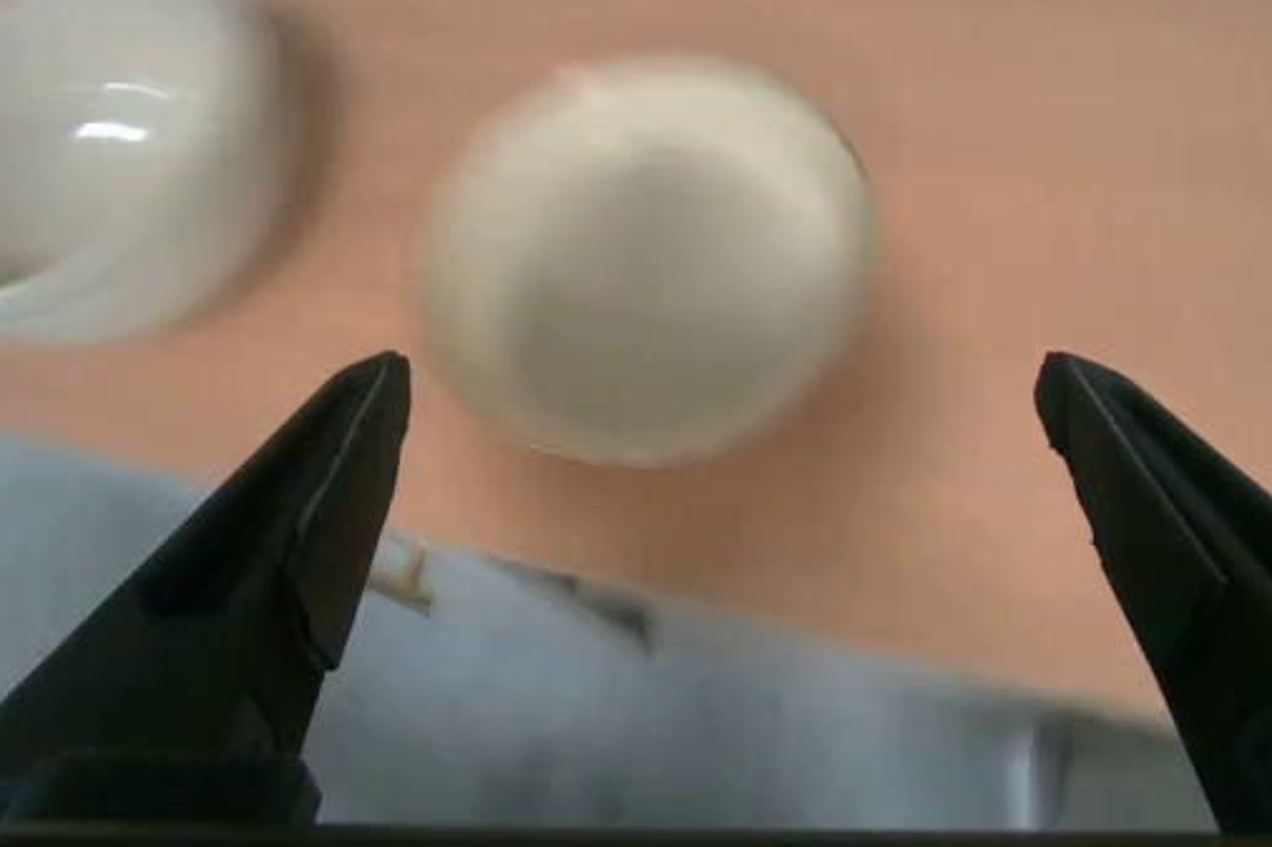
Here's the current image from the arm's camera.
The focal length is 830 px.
the shallower bowl located at 649,260 / the deeper bowl located at 54,147 distance: 23.4 centimetres
the shallower bowl located at 649,260 physical width: 14.3 centimetres
